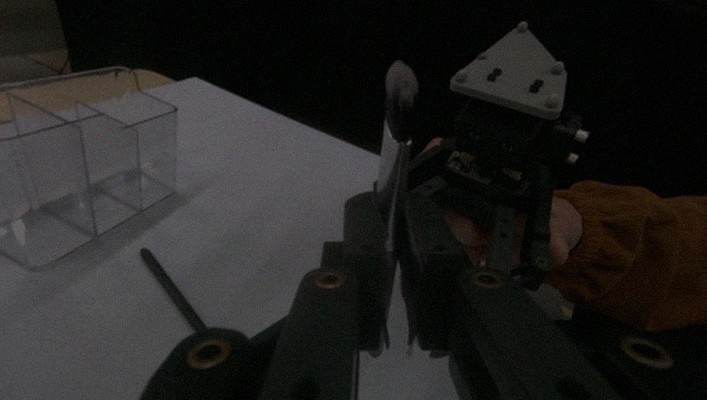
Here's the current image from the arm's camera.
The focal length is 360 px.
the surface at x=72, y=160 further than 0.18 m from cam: Yes
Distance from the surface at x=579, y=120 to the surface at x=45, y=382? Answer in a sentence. The estimated distance from the surface at x=579, y=120 to the surface at x=45, y=382 is 0.31 m.
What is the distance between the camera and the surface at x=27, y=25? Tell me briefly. The depth at the surface at x=27, y=25 is 1.21 m.
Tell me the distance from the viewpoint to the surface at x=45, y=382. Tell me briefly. The surface at x=45, y=382 sits 0.19 m from the camera.
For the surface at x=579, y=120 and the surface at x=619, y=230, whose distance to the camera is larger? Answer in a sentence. Between the surface at x=579, y=120 and the surface at x=619, y=230, the one lying at greater depth is the surface at x=619, y=230.
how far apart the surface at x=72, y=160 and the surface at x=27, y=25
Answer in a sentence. Going straight from the surface at x=72, y=160 to the surface at x=27, y=25 covers 1.46 m.
